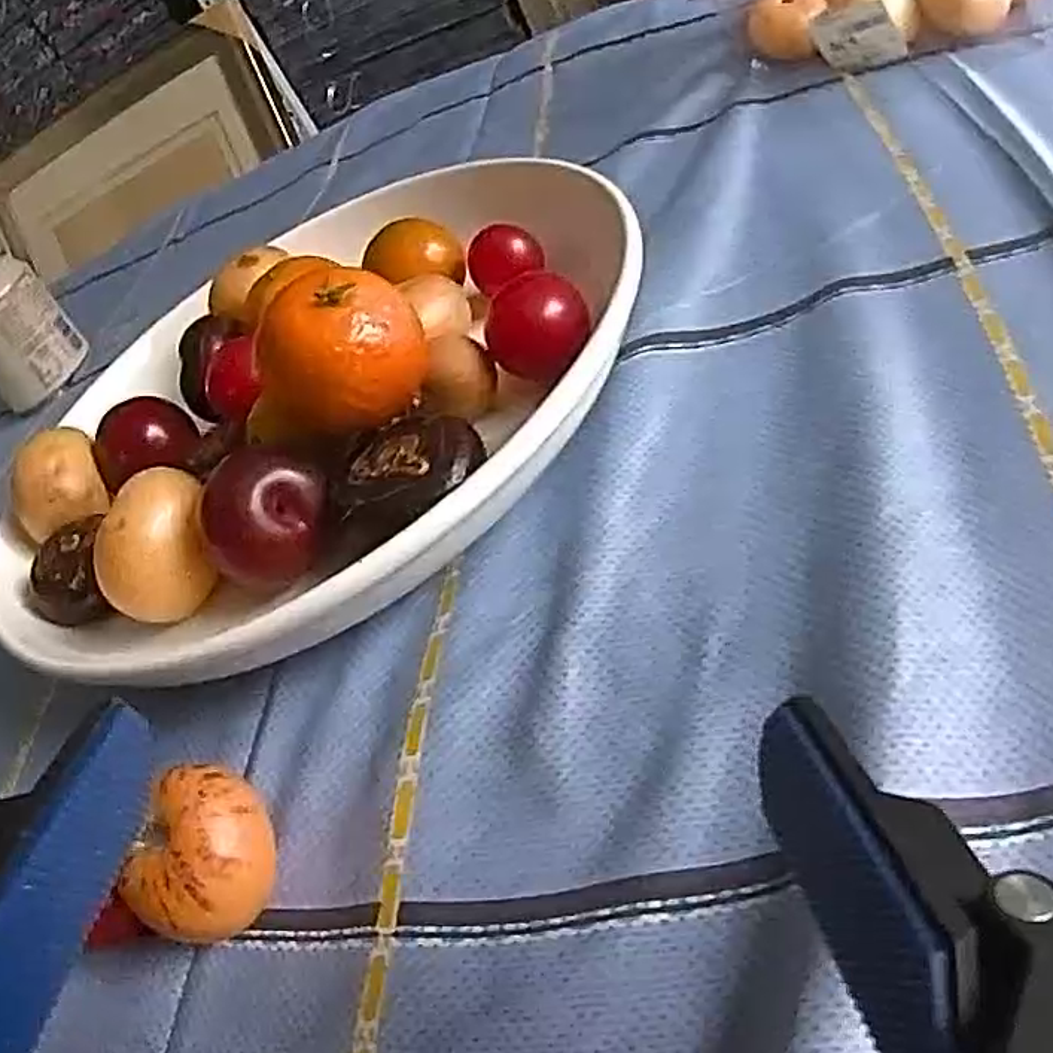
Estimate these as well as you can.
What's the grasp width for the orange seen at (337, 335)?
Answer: 4.5 centimetres
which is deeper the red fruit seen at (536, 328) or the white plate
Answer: the white plate
